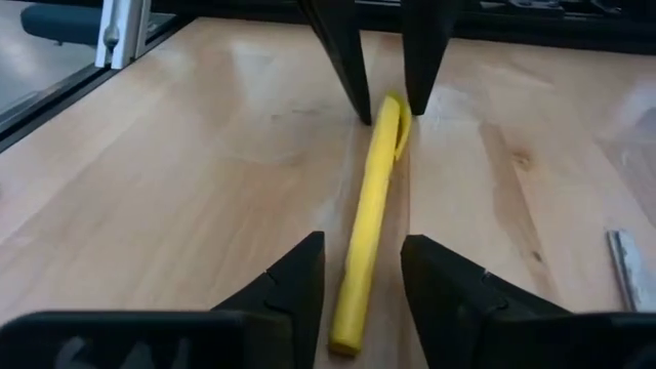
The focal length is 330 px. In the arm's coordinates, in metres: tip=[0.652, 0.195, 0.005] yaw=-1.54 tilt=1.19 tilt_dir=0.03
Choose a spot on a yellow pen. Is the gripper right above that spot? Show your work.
Yellow pen: at (371, 216)
Spot straight below the gripper: (362, 241)
Gap right in the image: about 0.001 m
Gap up in the image: about -0.001 m
Image right, in the arm's axes = (cos(yaw), sin(yaw)) = (cos(-1.54), sin(-1.54)) = (0.031, -1.000)
Image up, in the arm's axes = (-sin(yaw), cos(yaw)) = (1.000, 0.031)
Move = gap right * image right + gap up * image up = 0.001 * (0.031, -1.000) + (-0.001) * (1.000, 0.031) = (-0.001, -0.001) m
Goal = tip + move = (0.652, 0.195) + (-0.001, -0.001) = (0.651, 0.194) m
Length of the move = sqrt((-0.001)^2 + (-0.001)^2) = 0.001 m
Lined up (within 0.02 m)? 0.001 < 0.02, so yes
